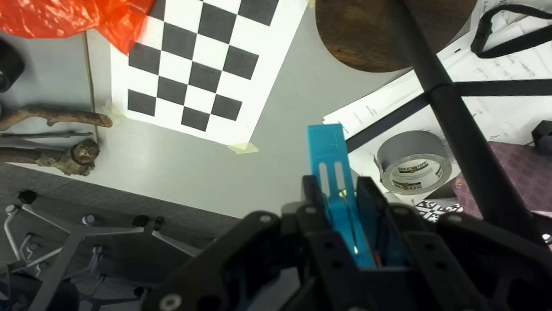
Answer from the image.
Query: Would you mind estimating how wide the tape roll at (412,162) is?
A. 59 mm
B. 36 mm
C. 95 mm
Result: C.
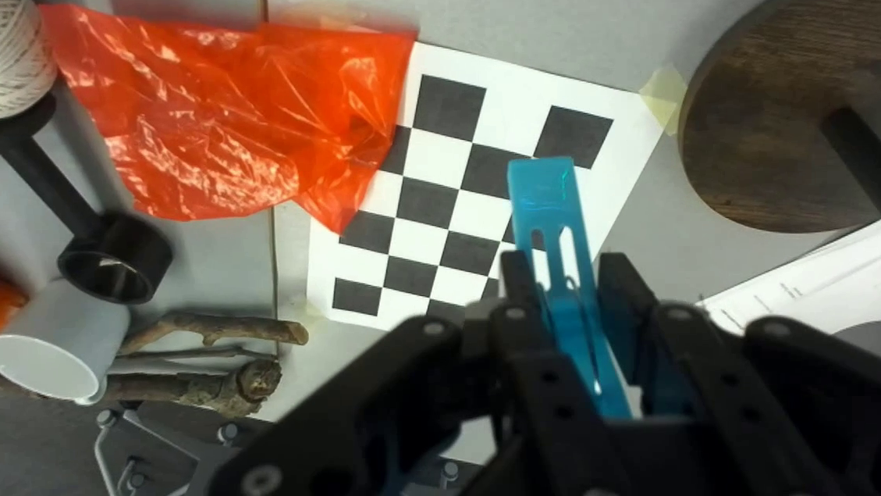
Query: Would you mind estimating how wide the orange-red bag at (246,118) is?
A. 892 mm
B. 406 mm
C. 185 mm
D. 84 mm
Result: C.
